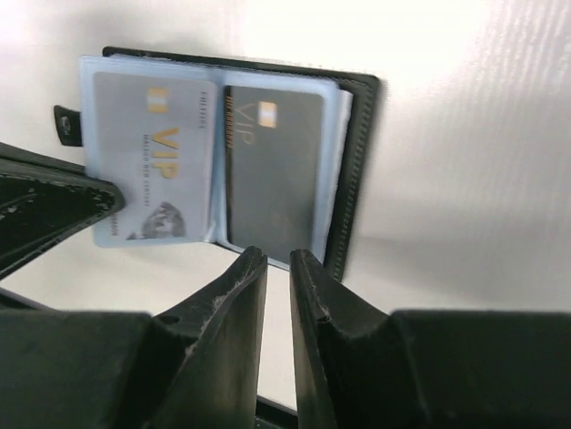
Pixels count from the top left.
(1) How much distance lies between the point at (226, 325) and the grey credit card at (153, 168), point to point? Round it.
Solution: 13 cm
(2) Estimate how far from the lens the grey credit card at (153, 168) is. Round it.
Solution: 18 cm
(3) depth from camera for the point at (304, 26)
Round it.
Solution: 17 cm
